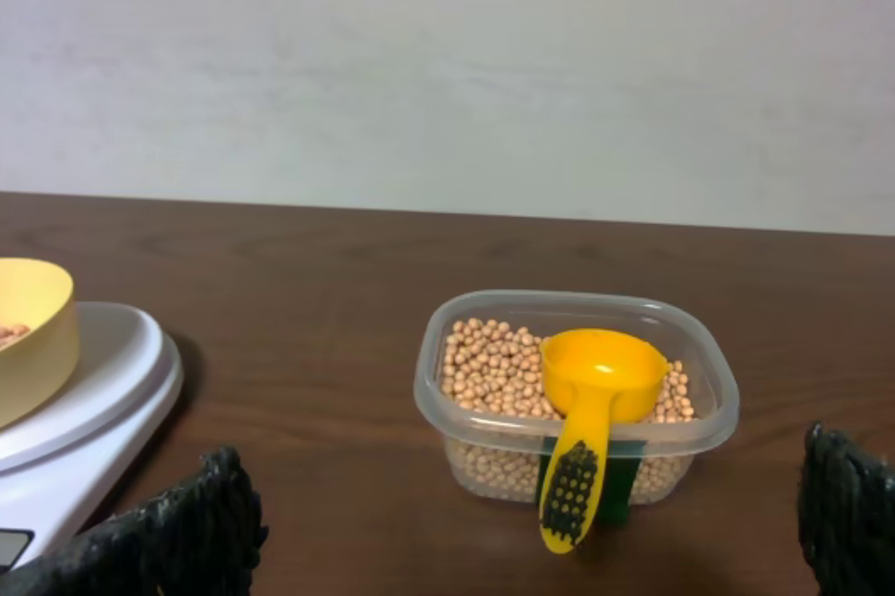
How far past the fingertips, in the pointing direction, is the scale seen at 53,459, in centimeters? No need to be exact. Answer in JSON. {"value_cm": 14}
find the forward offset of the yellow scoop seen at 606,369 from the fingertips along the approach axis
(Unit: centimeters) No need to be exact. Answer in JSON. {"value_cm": 19}
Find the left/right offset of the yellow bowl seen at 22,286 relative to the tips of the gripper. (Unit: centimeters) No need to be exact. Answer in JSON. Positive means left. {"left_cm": 28}
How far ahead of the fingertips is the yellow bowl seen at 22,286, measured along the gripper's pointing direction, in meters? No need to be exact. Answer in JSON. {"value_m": 0.21}
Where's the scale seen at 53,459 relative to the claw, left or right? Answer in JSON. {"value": "left"}
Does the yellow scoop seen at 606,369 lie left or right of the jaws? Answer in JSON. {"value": "right"}
